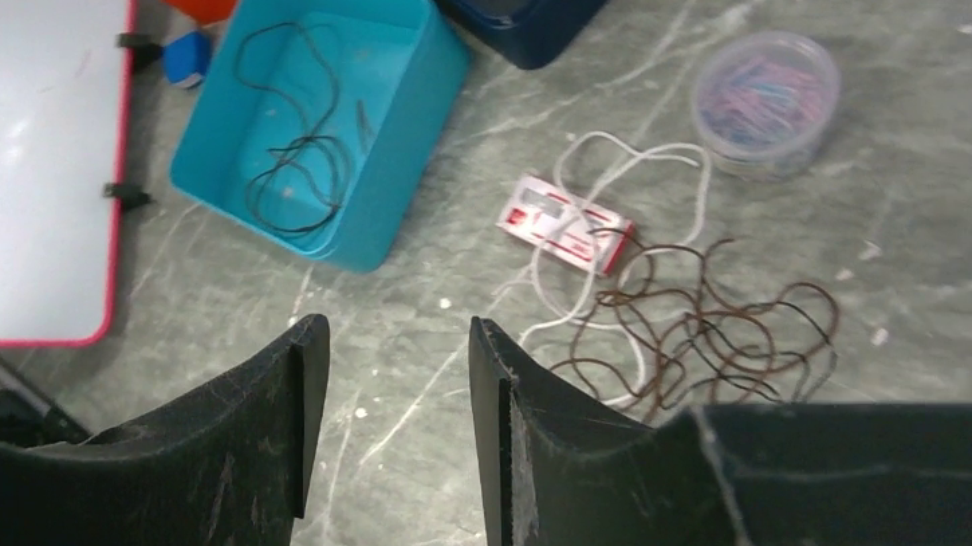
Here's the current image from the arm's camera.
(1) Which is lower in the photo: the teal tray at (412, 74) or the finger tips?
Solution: The finger tips
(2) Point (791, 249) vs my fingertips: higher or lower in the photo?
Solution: Higher
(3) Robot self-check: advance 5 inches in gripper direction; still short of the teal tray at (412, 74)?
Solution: Yes
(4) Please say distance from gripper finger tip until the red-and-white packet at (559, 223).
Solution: ~21.0 centimeters
